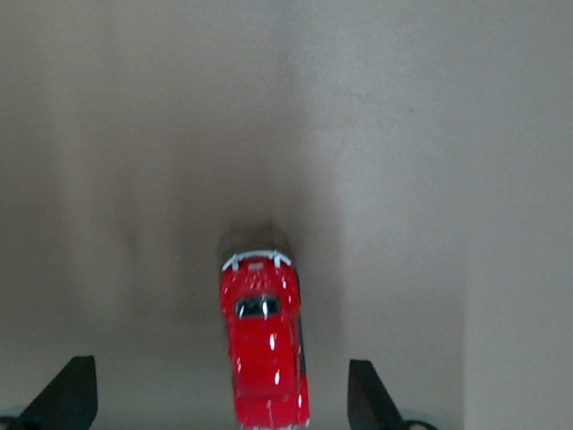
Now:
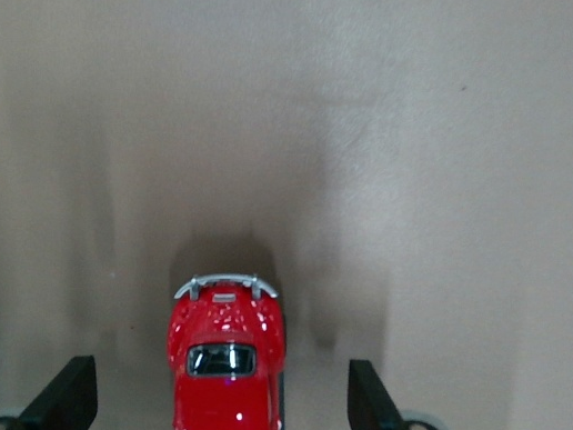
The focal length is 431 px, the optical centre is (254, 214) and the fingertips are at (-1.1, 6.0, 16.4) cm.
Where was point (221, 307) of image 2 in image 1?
[254, 274]
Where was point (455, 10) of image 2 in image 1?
[400, 56]
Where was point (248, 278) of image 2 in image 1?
[270, 252]
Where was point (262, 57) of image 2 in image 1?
[268, 99]
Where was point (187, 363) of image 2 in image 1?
[235, 312]
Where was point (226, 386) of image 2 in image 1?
[261, 327]
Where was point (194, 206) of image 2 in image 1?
[230, 206]
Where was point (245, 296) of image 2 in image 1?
[270, 265]
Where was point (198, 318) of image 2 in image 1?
[239, 282]
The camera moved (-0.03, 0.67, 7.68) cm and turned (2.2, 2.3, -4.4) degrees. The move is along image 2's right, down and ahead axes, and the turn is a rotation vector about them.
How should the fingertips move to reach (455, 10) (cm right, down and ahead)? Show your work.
In image 1: (400, 56)
Lens distortion: small
Without the rotation = (400, 56) rotated by (-2.2, -2.3, 4.4) degrees = (390, 87)
Disparity in y = 87 - 10 = 77 px
Pixels from centre = 87 - 214 = -127 px
Depth = (focal length * move down - pixels from centre * move ahead) / disparity = (431 * 0.67 - (-127) * 7.68) / 77 = (288.77 - (-975.36)) / 77 = 1264.13 / 77 = 16.4 cm
Right of the camera = (x - centre x) * depth / focal length = (455 - 254) * 16.4 / 431 = 7.6 cm
Down from the camera = (y - centre y) * depth / focal length = (10 - 214) * 16.4 / 431 = -7.8 cm
Offset = (right, down, depth) - fingertips = (7.6, -7.8, 16.4) - (-1.1, 6.0, 16.4) = (8.7, -13.8, 0.0) cm
Would closing now pinch that exact spot? no
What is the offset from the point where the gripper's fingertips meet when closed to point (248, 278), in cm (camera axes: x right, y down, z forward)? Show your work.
In image 1: (270, 252)
Lens distortion: small
Without the rotation = (270, 252) rotated by (-2.2, -2.3, 4.4) degrees = (249, 269)
Disparity in y = 269 - 278 = -9 px, too small to triangulate
Estimated depth ≈ 16.4 cm
Right of the camera = (x - centre x) * depth / focal length = (248 - 254) * 16.4 / 431 = -0.2 cm
Down from the camera = (y - centre y) * depth / focal length = (278 - 214) * 16.4 / 431 = 2.4 cm
Offset = (right, down, depth) - fingertips = (-0.2, 2.4, 16.4) - (-1.1, 6.0, 16.4) = (0.9, -3.6, 0.0) cm
Would closing now pinch that exact spot? no
